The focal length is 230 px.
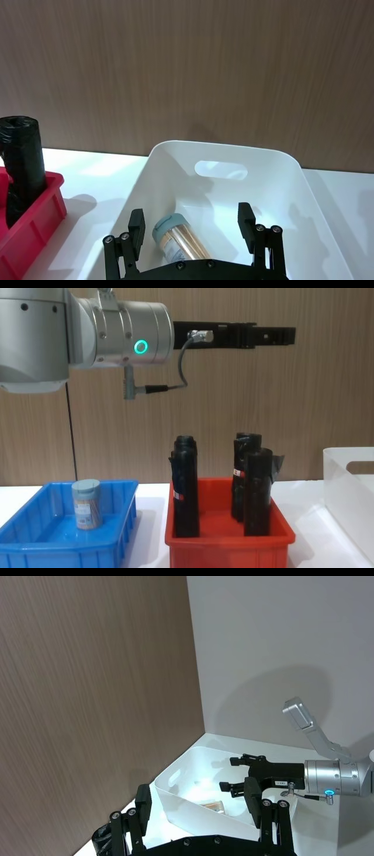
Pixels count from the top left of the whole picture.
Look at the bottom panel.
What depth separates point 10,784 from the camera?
1.322 ft

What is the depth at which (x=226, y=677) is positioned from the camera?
32.46 inches

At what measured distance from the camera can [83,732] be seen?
0.51 meters

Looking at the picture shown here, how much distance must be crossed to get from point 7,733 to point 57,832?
23.8 cm

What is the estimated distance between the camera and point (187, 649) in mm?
802

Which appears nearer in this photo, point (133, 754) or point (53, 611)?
point (53, 611)

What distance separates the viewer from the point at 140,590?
596mm

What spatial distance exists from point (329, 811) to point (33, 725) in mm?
689

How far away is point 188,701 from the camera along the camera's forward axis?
0.84 m

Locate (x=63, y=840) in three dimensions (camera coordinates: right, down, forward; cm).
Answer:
(-27.0, 27.8, 49.5)

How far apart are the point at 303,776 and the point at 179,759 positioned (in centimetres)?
31.6

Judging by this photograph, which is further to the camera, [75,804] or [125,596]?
[125,596]

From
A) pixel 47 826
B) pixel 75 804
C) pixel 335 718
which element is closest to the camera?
pixel 47 826

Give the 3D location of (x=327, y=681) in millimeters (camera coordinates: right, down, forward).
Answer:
(404, -93, 661)

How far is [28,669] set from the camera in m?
0.41

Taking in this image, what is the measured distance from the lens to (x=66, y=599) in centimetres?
44.8

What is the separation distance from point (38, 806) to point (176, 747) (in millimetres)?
448

